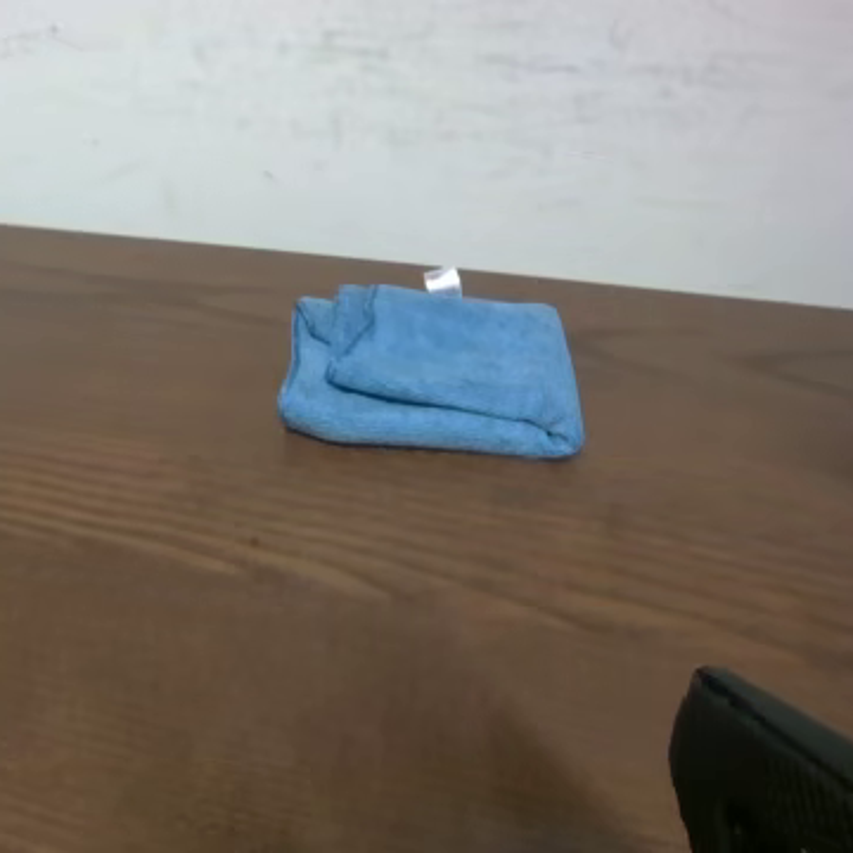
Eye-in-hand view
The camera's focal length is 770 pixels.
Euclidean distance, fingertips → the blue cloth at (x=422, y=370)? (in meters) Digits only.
0.334
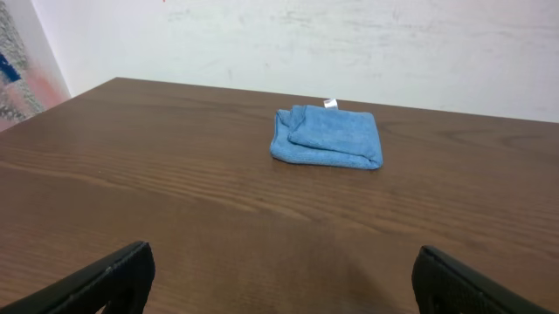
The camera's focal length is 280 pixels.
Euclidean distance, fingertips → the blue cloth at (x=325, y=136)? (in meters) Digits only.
0.336
